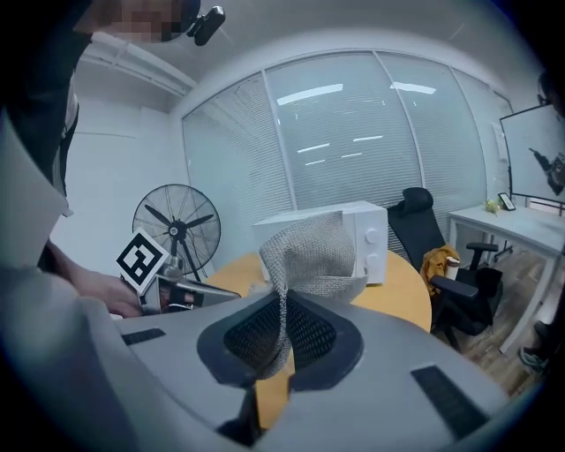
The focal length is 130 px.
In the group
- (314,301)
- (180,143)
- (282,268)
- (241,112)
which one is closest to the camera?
(314,301)

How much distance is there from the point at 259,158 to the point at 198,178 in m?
0.72

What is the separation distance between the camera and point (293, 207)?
1.06 metres

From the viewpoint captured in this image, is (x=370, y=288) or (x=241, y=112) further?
(x=241, y=112)

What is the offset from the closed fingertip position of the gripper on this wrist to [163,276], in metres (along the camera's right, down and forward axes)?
(-0.147, 0.012, 0.025)

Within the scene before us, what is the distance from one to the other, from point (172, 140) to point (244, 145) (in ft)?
3.09

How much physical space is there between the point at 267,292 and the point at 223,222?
1.30 m

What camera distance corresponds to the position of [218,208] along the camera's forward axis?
1.24m

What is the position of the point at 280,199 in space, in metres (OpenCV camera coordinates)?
(-0.025, -0.215, 1.080)

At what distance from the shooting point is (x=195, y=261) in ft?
3.61

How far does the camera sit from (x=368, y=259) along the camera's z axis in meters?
0.35

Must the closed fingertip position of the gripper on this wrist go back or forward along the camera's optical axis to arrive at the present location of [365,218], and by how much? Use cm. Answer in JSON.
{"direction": "forward", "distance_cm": 23.6}

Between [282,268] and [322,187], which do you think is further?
[322,187]

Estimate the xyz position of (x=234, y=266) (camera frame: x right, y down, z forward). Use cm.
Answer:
(-30.7, 25.1, 79.4)

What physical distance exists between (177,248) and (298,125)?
1.45 meters

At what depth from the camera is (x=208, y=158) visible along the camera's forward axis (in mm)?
1148

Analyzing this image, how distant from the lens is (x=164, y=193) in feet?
2.86

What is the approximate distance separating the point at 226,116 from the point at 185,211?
3.156ft

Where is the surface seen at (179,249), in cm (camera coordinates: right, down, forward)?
(-92.2, 20.7, 100.8)

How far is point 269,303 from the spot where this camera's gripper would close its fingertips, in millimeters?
21

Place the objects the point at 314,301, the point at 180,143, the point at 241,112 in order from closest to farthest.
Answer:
the point at 314,301
the point at 241,112
the point at 180,143

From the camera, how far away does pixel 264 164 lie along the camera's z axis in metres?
1.04

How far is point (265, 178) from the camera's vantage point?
1.07 m

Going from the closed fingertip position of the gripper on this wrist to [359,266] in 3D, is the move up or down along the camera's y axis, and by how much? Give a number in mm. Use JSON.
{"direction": "down", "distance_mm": 72}

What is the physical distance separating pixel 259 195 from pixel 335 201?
2.059 feet

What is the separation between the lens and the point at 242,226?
1.22m

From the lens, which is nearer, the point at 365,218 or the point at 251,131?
the point at 365,218
